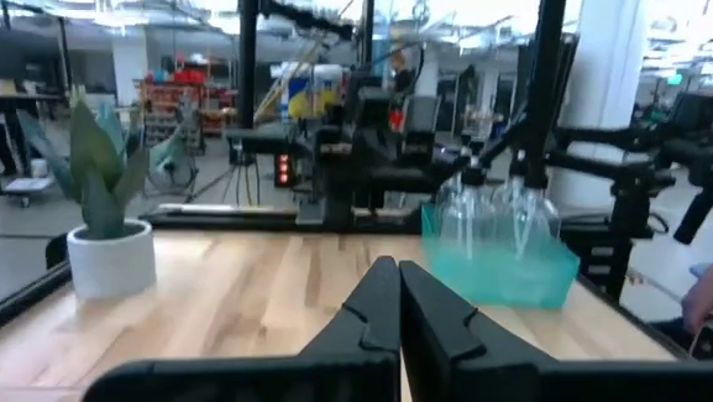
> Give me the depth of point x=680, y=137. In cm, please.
72.1 cm
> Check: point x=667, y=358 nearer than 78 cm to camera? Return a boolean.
true
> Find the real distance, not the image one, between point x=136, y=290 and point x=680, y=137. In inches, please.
36.8 in
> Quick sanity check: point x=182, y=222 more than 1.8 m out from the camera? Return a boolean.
false
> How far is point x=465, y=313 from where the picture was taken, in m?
0.072 m
